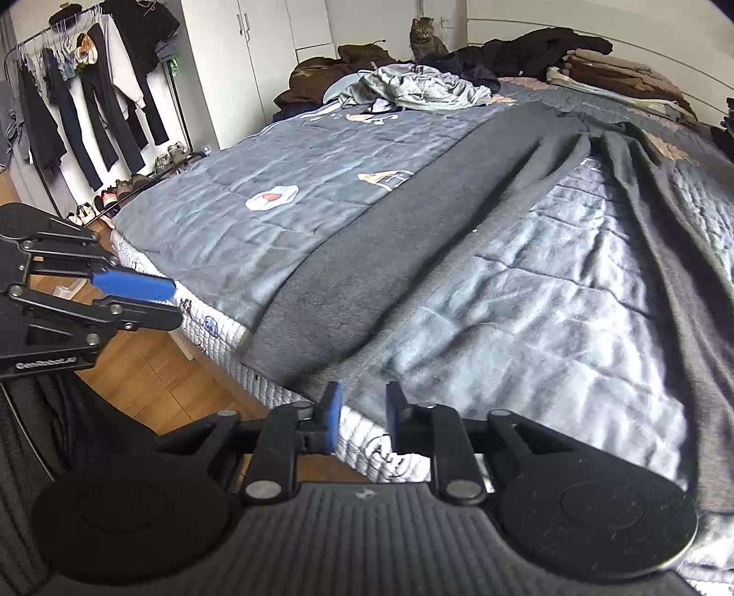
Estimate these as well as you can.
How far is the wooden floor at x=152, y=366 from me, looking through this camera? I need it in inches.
34.2 inches.

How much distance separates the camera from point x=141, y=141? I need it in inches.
63.6 inches.

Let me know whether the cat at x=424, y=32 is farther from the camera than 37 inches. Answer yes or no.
Yes.

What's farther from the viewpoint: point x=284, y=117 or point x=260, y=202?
Point x=284, y=117.

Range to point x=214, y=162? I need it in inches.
23.5 inches.

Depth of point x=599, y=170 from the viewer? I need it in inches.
16.4 inches.

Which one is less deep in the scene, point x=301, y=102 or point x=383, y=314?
Point x=383, y=314.

